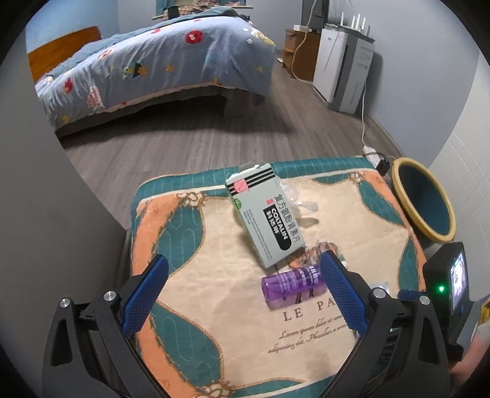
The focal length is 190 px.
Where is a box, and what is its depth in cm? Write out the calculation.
Position in the image: (256, 192)
Edge pixels: (245, 170), (287, 255)
Span in pixels = √((287 - 245)² + (255 - 170)²) = 95 px
Real span ≈ 12.9 cm
Distance from the camera = focal length · real span / span in pixels = 190 · 12.9 / 95 = 25.8 cm
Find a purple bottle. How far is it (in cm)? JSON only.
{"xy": [300, 279], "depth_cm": 21.3}
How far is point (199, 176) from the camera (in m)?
0.327
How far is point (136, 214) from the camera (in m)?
0.295
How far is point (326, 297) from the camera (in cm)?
22.5
